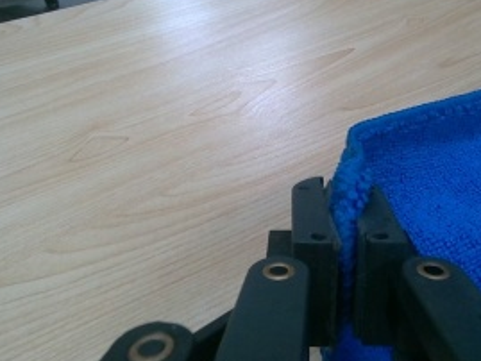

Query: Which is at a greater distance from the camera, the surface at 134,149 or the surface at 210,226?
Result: The surface at 134,149
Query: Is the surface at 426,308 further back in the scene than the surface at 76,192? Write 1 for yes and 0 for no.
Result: 0
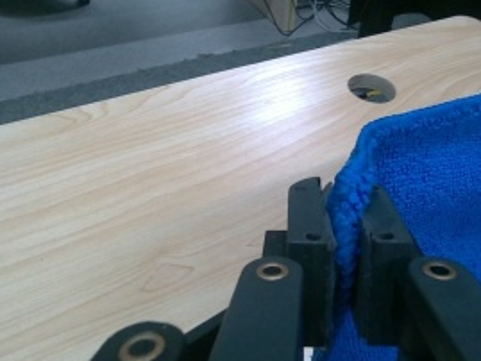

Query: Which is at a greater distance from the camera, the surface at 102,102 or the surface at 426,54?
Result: The surface at 426,54
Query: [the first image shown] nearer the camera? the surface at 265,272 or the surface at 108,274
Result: The surface at 265,272
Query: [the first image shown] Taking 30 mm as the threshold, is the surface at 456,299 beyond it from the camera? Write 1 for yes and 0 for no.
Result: 1
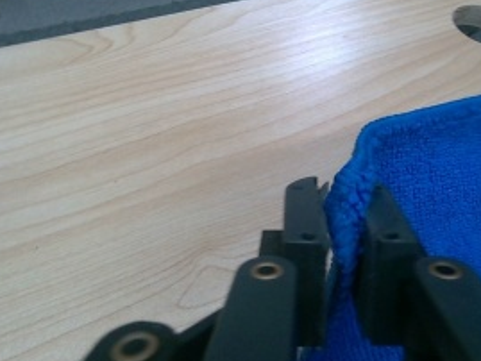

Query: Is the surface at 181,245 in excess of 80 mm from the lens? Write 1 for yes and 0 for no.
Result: 1
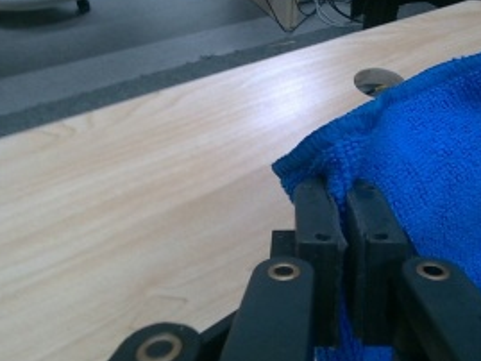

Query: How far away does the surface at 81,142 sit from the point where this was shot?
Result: 305 mm
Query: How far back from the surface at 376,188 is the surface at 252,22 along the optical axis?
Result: 1525 mm
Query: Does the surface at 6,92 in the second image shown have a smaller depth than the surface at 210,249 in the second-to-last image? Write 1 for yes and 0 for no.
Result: 0
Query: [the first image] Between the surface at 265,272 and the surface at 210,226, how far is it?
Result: 111 mm
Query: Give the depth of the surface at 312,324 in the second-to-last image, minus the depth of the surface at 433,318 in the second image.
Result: 22 mm
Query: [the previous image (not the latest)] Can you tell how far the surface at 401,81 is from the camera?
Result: 231 mm
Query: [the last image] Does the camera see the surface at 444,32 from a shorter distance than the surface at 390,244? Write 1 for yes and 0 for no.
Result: 0
